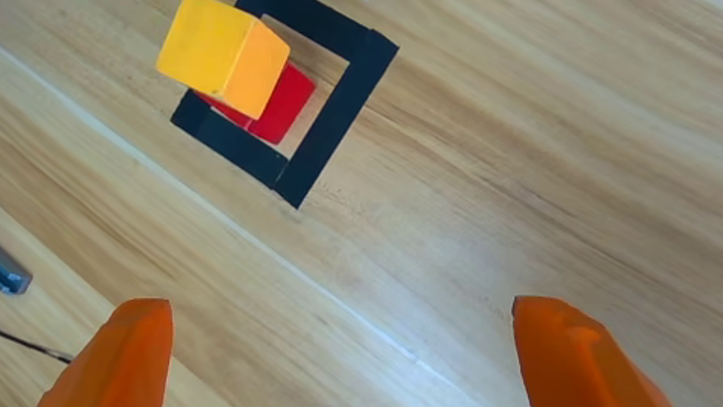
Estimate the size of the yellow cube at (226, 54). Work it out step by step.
True size ~ 5.3 cm
Edge pixels: (171, 27), (277, 79)
Size in pixels = sqrt((277 - 171)**2 + (79 - 27)**2) = 118 px
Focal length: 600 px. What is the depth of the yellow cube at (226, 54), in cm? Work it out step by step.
Distance = focal length * true size / size in pixels = 600 * 5.3 / 118 = 26.9 cm
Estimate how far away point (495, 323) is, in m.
0.301
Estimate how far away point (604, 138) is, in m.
0.281
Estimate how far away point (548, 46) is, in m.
0.288
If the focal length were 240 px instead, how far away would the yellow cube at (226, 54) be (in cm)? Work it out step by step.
Distance = focal length * true size / size in pixels = 240 * 5.3 / 118 = 10.8 cm
